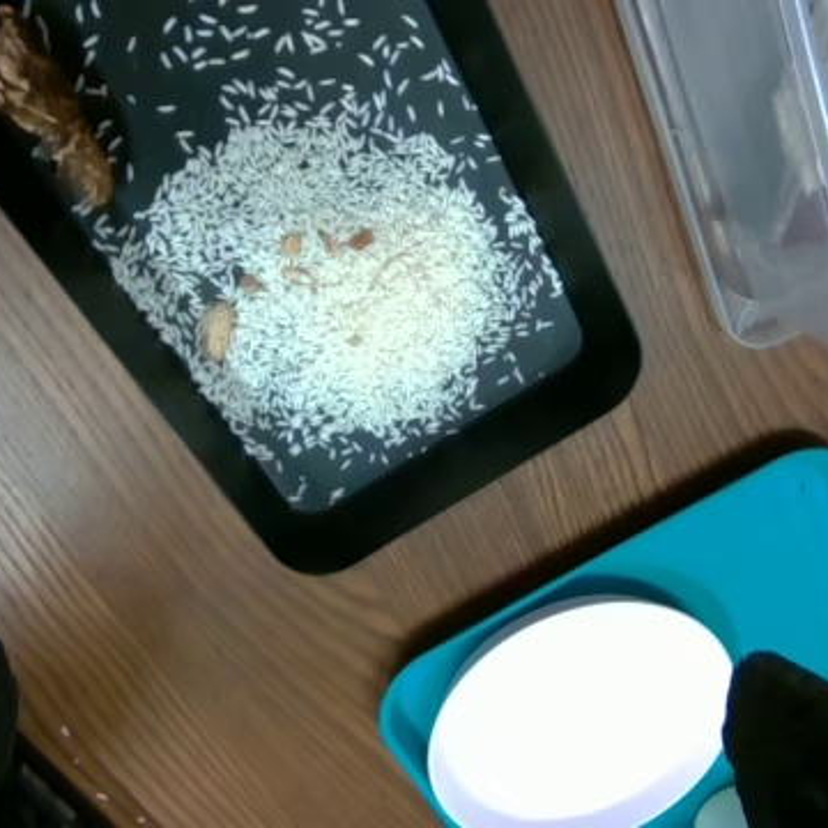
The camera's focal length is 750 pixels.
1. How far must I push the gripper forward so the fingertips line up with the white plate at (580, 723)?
Roughly 25.3 centimeters.
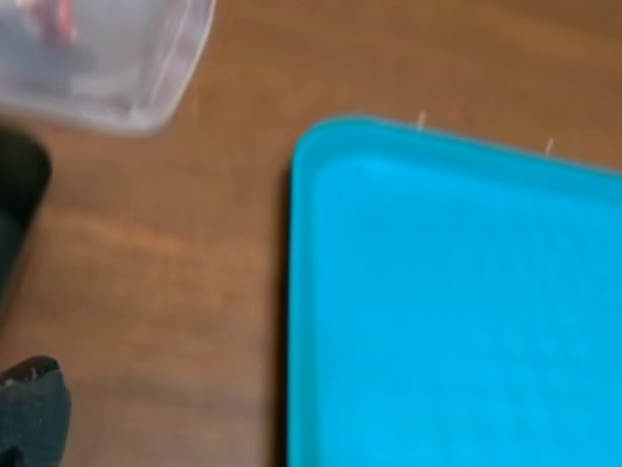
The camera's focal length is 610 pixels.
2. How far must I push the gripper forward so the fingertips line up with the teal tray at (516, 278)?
Roughly 18.6 centimeters.
